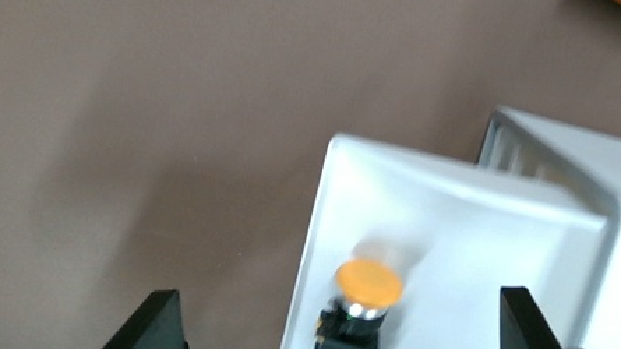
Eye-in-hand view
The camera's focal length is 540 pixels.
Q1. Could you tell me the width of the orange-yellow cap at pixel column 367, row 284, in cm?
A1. 3.7 centimetres

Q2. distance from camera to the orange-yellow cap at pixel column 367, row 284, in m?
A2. 0.300 metres

